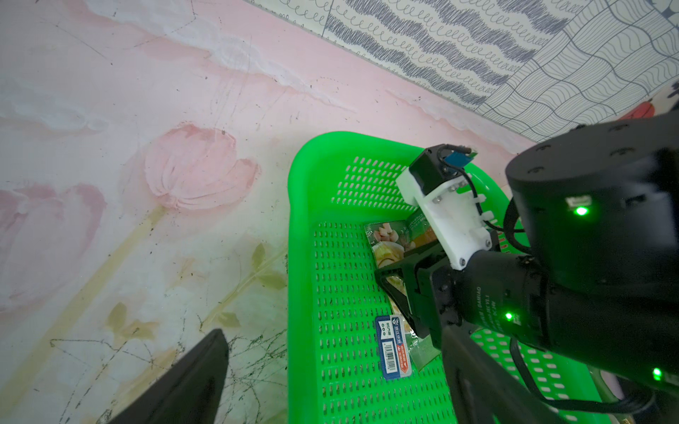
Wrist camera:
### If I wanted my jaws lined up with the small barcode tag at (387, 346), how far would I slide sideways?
right: 2.2 inches

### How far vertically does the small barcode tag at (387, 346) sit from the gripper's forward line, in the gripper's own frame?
down: 5.8 inches

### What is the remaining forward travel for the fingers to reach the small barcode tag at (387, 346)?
about 3.8 inches

